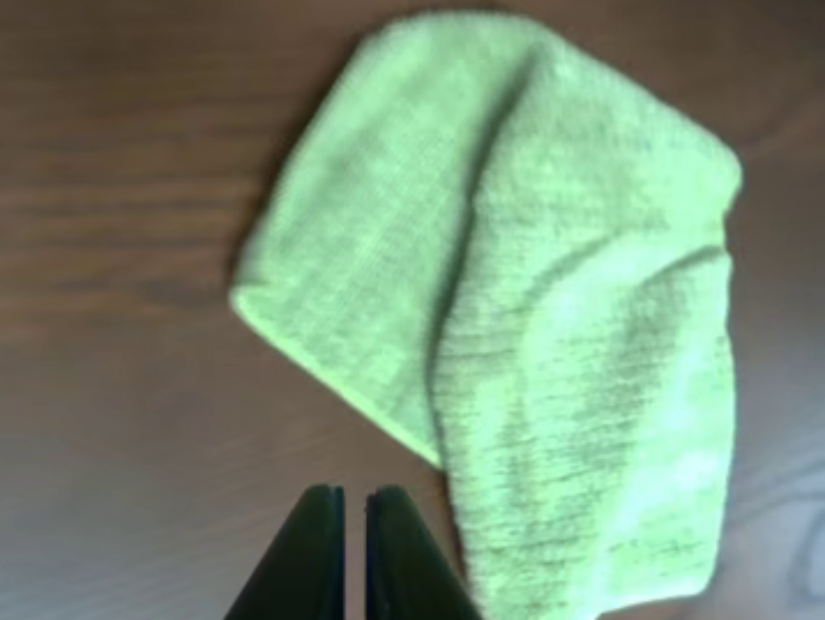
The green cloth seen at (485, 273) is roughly 26.7 centimeters across.
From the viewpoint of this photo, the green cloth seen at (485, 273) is 29.7 centimeters away.
